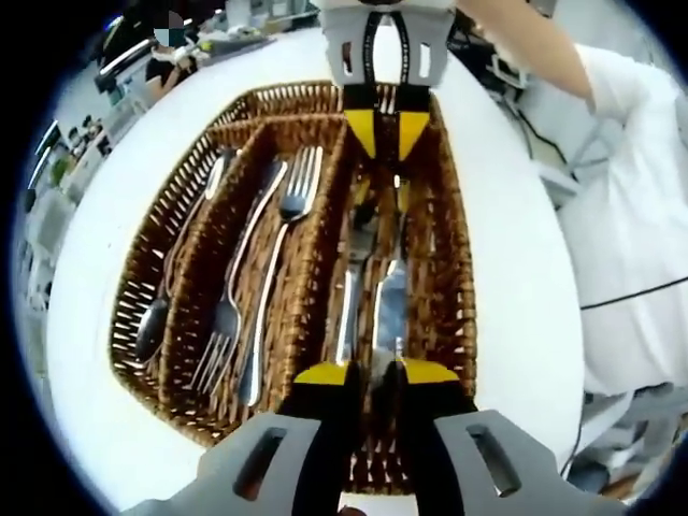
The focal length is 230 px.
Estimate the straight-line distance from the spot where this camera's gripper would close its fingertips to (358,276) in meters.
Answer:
0.05

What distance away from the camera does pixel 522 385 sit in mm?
124

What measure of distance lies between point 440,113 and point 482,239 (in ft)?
0.41

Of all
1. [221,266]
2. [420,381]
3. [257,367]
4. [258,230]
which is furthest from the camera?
[258,230]

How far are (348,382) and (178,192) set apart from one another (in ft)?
0.73

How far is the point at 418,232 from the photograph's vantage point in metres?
0.17

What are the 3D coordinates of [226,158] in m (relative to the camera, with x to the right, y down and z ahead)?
(-0.136, -0.104, 0.172)

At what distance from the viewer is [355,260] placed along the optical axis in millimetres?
155

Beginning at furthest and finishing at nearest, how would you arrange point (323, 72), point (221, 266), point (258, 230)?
1. point (323, 72)
2. point (258, 230)
3. point (221, 266)

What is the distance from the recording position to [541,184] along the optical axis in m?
0.21

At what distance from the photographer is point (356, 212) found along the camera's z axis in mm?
173

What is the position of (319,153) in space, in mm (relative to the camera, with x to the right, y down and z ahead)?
(-44, -105, 192)

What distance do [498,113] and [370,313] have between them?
0.41 meters

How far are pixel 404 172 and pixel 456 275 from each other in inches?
4.74

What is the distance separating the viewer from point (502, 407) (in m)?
0.12

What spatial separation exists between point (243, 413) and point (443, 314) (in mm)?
146

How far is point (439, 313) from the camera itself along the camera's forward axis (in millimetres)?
139

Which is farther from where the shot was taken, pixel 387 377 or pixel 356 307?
pixel 356 307

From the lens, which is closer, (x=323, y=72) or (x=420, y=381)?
(x=420, y=381)

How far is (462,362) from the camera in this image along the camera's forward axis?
0.09 meters

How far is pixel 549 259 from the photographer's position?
0.17 m

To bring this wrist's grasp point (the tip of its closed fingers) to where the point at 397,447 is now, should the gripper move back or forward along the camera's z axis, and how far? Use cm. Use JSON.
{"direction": "back", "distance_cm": 2.0}

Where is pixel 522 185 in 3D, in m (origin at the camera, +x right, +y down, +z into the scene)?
(0.184, -0.093, 0.209)

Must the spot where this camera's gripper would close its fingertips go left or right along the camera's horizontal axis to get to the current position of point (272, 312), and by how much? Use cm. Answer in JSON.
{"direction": "left", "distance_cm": 5.9}

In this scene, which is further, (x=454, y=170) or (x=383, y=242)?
(x=383, y=242)

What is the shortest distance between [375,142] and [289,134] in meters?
0.09

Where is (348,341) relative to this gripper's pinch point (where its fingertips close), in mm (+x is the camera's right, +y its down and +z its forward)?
(-8, -4, 9)
